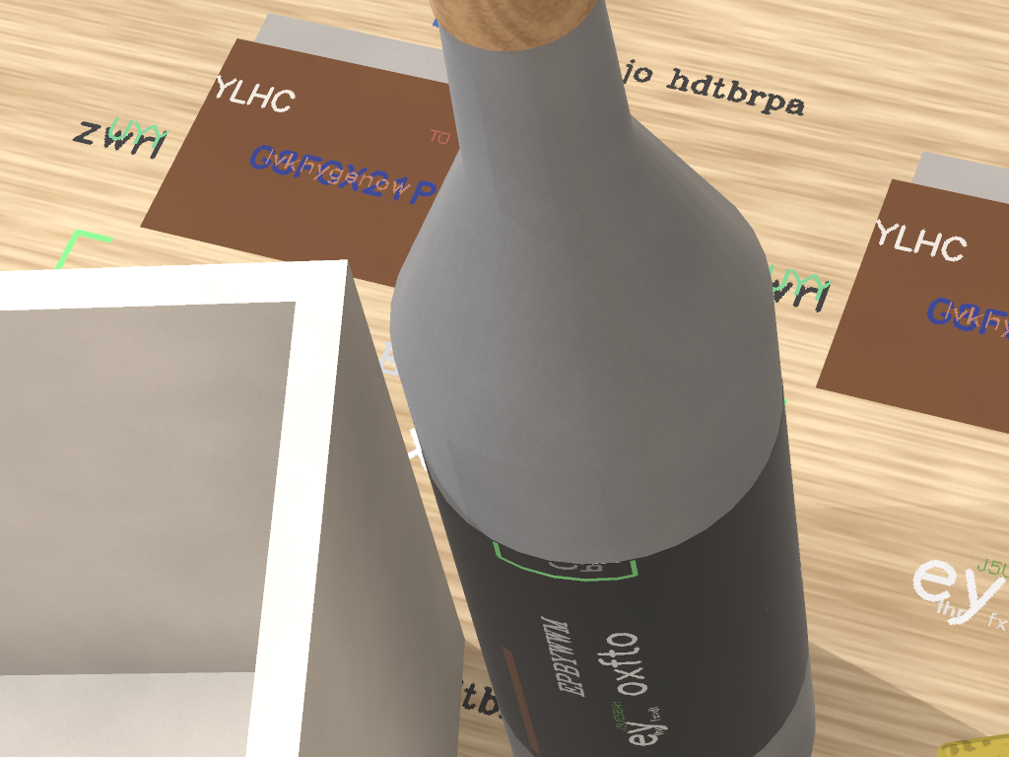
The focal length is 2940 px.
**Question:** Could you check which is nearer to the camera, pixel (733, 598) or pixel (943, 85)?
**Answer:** Pixel (733, 598) is closest.

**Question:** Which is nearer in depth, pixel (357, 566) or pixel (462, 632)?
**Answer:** That's pixel (357, 566).

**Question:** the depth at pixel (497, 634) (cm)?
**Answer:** Roughly 64.0 cm.

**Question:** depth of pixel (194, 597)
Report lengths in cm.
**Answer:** It's 72.2 cm away.

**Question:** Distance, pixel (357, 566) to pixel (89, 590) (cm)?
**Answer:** Somewhere around 12.9 cm.

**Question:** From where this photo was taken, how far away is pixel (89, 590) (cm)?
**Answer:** 72.1 cm, roughly.

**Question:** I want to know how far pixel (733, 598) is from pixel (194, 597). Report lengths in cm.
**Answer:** I get 16.1 cm.

